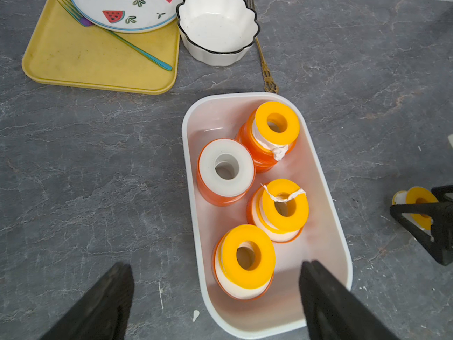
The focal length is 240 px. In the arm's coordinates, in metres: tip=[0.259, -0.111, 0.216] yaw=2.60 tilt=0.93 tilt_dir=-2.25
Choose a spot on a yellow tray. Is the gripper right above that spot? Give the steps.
Yellow tray: pixel (74, 54)
Where the gripper would land: (185, 262)
Error right in the picture ≈ -0.188 m
Error up in the picture ≈ 0.277 m
Picture right, in the arm's axes = (cos(yaw), sin(yaw)) = (cos(2.60), sin(2.60)) = (-0.857, 0.516)
Picture up, in the arm's axes = (-sin(yaw), cos(yaw)) = (-0.516, -0.857)
Move = error right · picture right + error up · picture up = -0.188 · (-0.857, 0.516) + 0.277 · (-0.516, -0.857) = (0.018, -0.334) m
New position = tip + move = (0.259, -0.111) + (0.018, -0.334) = (0.277, -0.445) m
Length of the move = √(0.018² + (-0.334)²) = 0.334 m
Lined up (within 0.02 m)? 0.334 ≥ 0.02, so no
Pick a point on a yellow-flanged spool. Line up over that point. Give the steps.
Yellow-flanged spool: pixel (417, 196)
Where the gripper would land: (185, 262)
Error right in the picture ≈ 0.332 m
Error up in the picture ≈ 0.079 m
Picture right, in the arm's axes = (cos(yaw), sin(yaw)) = (cos(2.60), sin(2.60)) = (-0.857, 0.516)
Picture up, in the arm's axes = (-sin(yaw), cos(yaw)) = (-0.516, -0.857)
Move = error right · picture right + error up · picture up = 0.332 · (-0.857, 0.516) + 0.079 · (-0.516, -0.857) = (-0.325, 0.104) m
New position = tip + move = (0.259, -0.111) + (-0.325, 0.104) = (-0.066, -0.007) m
Length of the move = √((-0.325)² + 0.104²) = 0.341 m
Already lined up (within 0.02 m)? 0.341 ≥ 0.02, so no
